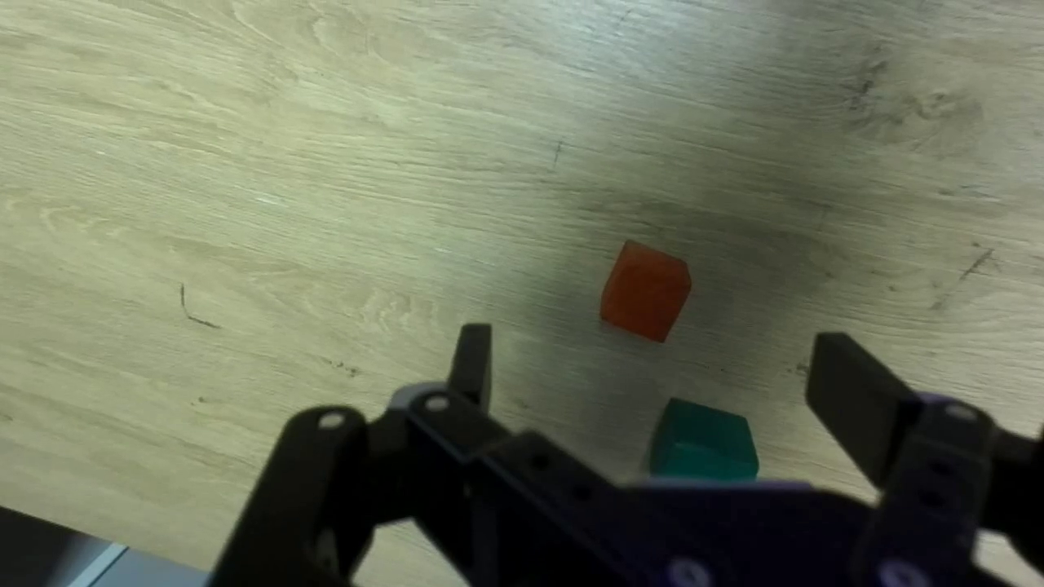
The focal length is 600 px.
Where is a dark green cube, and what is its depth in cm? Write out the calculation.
Position in the image: (706, 443)
Opposite edges: (653, 434), (756, 449)
Size in the image = sqrt((756 - 653)**2 + (449 - 434)**2) = 104 px
Actual size ~ 6.4 cm
Distance from the camera = focal length * actual size / size in the image = 600 * 6.4 / 104 = 36.9 cm
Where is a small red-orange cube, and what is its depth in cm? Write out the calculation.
Position in the image: (646, 292)
Opposite edges: (630, 332), (661, 252)
Size in the image = sqrt((661 - 630)**2 + (332 - 252)**2) = 86 px
Actual size ~ 5.0 cm
Distance from the camera = focal length * actual size / size in the image = 600 * 5.0 / 86 = 34.9 cm
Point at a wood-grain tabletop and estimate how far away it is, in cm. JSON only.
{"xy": [269, 187], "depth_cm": 38.4}
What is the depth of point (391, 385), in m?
0.43
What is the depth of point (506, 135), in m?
0.35
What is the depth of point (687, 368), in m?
0.38
